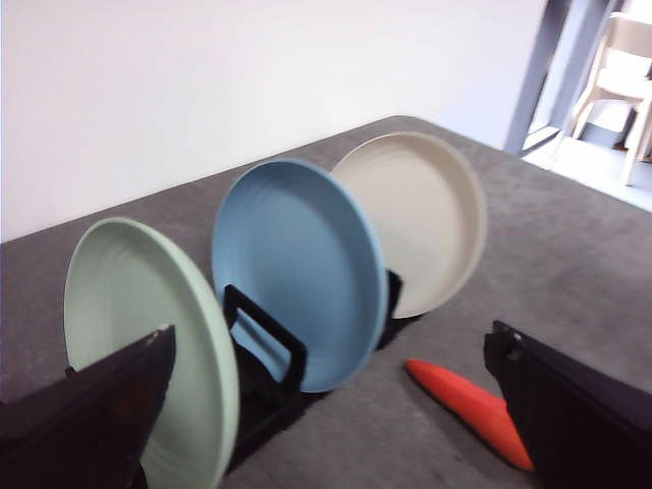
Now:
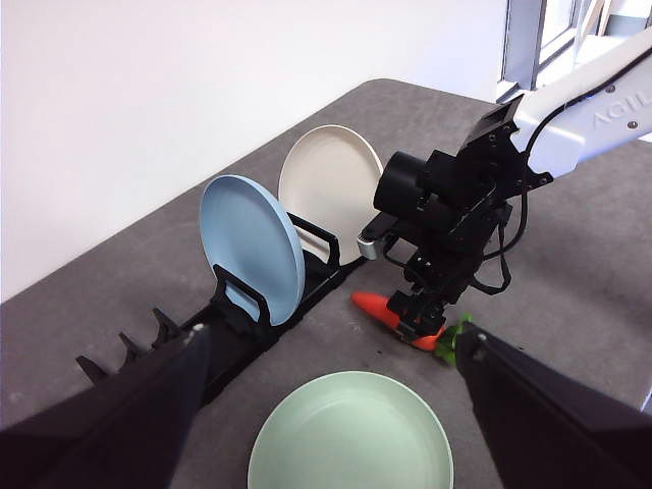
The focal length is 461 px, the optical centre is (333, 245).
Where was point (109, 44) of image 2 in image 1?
out of view
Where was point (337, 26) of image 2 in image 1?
[384, 46]
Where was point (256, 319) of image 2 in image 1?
[278, 377]
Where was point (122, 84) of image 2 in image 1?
[135, 27]
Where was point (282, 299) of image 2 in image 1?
[327, 353]
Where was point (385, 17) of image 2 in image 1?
[429, 53]
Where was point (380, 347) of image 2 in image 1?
[457, 451]
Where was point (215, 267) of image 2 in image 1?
[228, 289]
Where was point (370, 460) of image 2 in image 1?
out of view
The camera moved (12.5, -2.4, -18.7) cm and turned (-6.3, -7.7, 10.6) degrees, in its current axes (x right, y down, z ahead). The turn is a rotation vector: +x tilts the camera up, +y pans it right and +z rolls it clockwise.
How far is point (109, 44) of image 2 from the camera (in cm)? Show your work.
In image 1: out of view, so can't triangulate
Estimated depth ≈ 70.8 cm
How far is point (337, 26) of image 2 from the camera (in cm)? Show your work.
In image 1: (384, 46)
Lens distortion: small
With the camera's turn undone = (384, 46) rotated by (6.3, 7.7, -10.6) degrees = (407, -34)
Parallax in x = 407 − 337 = 70 px
Pixels from centre = 407 − 333 = 74 px
Depth = (focal length × move right − pixels from centre × move ahead) / parallax = (461 × 12.5 − 74 × (-18.7)) / 70 = (5762.5 − (-1383.8)) / 70 = 7146.3 / 70 = 102.1 cm
